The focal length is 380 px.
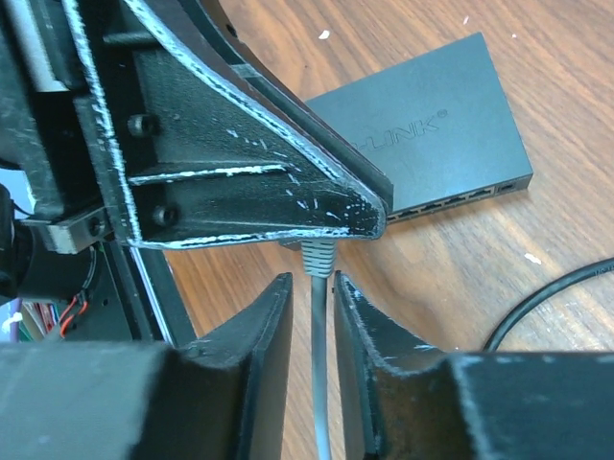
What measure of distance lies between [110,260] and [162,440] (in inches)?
13.37

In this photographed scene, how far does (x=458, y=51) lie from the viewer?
0.235 m

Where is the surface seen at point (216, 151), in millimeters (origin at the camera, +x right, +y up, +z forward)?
(-30, 25, 113)

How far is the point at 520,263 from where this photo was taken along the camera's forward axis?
22.1 cm

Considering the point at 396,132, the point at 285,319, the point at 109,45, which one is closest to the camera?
the point at 109,45

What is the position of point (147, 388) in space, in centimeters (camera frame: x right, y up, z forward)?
(-1.5, -1.4, 3.5)

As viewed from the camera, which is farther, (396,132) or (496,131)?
(396,132)

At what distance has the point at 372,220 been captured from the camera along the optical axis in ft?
0.377

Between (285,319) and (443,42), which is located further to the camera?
(443,42)

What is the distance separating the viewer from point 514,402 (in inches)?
1.24

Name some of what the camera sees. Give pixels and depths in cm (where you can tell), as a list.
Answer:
- desk (537, 57): 24.1 cm
- grey cable (320, 383)
- switch (432, 134): 23.1 cm

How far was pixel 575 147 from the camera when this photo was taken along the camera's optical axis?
0.222 metres

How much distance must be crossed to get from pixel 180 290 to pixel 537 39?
1.035ft

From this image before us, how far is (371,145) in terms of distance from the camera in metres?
0.245

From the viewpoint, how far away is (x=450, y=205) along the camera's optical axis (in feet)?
0.776

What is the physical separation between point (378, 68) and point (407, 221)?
0.122 m

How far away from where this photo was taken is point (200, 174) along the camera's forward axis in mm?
112

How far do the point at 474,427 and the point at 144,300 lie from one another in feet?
1.095
